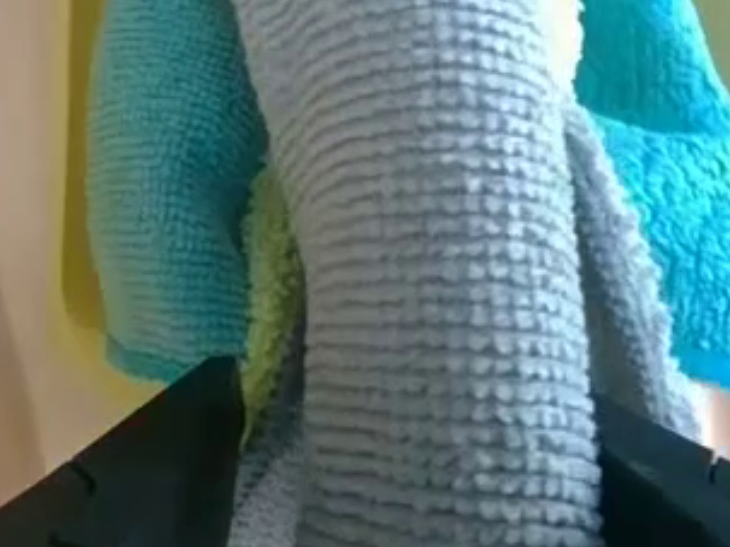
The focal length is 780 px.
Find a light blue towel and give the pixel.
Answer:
(702, 242)

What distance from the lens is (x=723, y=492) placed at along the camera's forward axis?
0.233 ft

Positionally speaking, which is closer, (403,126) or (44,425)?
(403,126)

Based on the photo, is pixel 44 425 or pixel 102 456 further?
pixel 44 425

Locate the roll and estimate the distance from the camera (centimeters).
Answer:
(415, 242), 7.6 centimeters

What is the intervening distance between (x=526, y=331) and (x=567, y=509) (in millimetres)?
17

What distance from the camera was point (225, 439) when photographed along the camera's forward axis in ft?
0.292

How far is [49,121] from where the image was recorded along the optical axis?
0.511 feet

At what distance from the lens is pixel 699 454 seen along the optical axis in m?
0.080

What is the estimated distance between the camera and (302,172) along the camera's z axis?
0.085 metres

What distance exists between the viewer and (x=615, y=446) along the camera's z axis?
0.080 meters

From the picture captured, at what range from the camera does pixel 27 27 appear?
155mm

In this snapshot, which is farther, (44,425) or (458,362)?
(44,425)

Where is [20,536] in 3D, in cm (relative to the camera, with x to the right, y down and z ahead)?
(-2.7, 2.0, 5.9)

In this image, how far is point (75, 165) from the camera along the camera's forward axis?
0.517 ft

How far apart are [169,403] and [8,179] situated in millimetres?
86

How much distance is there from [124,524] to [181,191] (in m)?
0.054

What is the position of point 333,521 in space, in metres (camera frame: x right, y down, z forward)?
(-0.003, 0.025, 0.080)
